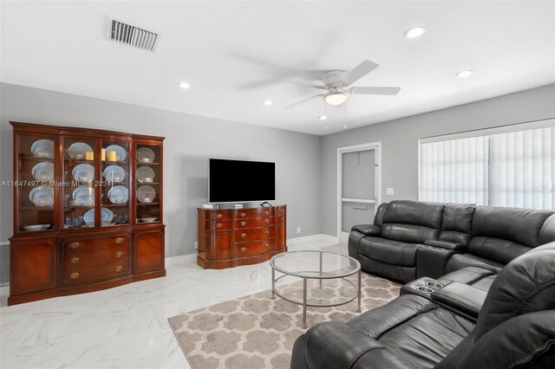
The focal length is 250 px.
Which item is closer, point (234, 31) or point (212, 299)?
point (234, 31)

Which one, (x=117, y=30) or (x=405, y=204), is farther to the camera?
(x=405, y=204)

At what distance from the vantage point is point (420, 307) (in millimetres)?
1692

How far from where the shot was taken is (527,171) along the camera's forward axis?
3.15 m

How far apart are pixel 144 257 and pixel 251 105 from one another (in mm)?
2606

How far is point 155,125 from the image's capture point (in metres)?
3.88

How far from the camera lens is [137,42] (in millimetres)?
2109

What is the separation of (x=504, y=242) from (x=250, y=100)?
344 cm

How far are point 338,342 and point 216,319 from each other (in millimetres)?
1704

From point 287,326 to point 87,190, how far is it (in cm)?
296

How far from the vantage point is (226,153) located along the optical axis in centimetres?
456

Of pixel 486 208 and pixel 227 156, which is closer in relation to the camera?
pixel 486 208

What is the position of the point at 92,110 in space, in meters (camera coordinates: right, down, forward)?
(-2.50, -1.00, 3.41)

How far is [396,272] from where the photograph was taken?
128 inches

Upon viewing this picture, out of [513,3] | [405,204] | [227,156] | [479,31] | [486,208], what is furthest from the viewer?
[227,156]

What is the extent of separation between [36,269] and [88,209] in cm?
81

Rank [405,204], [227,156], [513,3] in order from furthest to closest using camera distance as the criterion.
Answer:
1. [227,156]
2. [405,204]
3. [513,3]

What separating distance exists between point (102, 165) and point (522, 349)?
13.2 ft

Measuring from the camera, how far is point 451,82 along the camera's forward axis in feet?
9.53

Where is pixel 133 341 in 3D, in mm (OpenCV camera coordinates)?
(-1192, 1307, 2100)

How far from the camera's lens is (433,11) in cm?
173

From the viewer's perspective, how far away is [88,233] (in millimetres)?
3082

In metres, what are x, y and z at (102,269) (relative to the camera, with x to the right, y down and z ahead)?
(-2.18, 1.06, 3.15)
